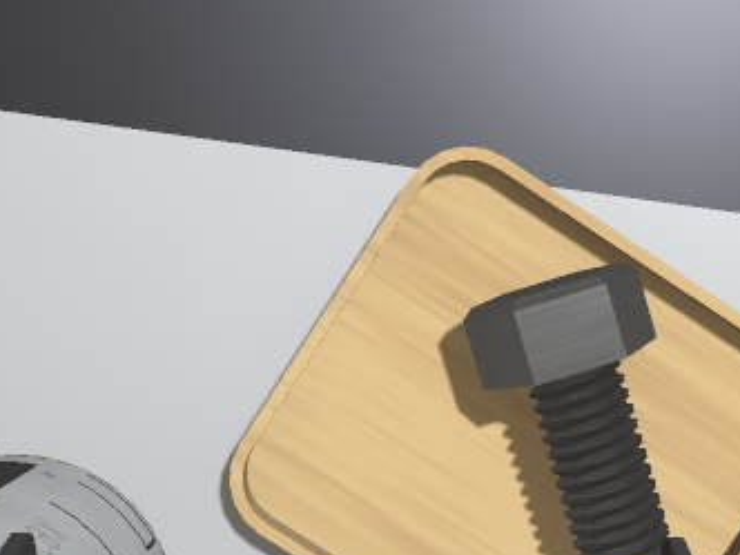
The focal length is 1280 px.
How far are the bolt near (582, 404) and the tray near (469, 466) from each other? (Unit: mm) Roughly is fine. Leave out the unit.
Answer:
35
How far are the point at (714, 248) and the point at (683, 351) from each other? (Unit: mm) Roughly is fine. Leave out the unit.
Answer:
23
How far are the point at (237, 281) and the point at (134, 43) from each other? (Unit: mm) Roughly is fine. Leave out the unit.
Answer:
54
I need to know if the point at (714, 248) is closer than 100 mm to the camera. (Y/N)
Answer:
N
Guess how far the tray near (469, 466) is from the lens. (Unit: mm) Roughly is fine. Leave out the unit.
Answer:
270
Estimate how far from the lens the bolt near (582, 404) is. (Unit: mm) Roughly is fine. Leave out the unit.
Answer:
246
